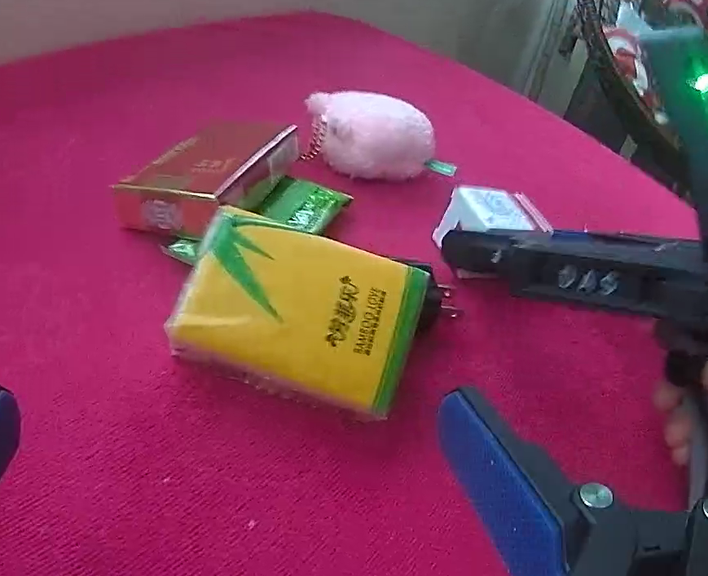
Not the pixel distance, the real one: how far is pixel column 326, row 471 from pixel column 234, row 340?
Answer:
About 54 mm
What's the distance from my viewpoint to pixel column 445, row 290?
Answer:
About 240 mm
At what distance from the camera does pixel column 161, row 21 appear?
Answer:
About 388 mm
